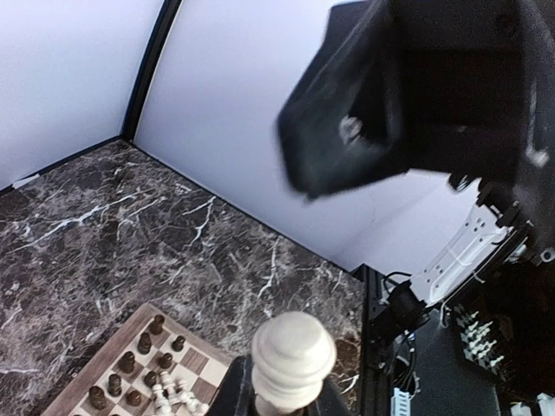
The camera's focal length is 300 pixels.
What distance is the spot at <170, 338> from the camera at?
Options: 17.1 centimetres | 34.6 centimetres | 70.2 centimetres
34.6 centimetres
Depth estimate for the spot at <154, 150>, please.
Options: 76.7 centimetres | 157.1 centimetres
76.7 centimetres
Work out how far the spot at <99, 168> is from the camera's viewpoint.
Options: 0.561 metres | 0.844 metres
0.561 metres
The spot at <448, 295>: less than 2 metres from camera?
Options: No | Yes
Yes
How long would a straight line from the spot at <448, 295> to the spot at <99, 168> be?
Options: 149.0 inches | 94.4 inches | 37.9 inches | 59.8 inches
37.9 inches
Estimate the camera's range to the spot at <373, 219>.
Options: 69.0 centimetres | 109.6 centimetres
69.0 centimetres
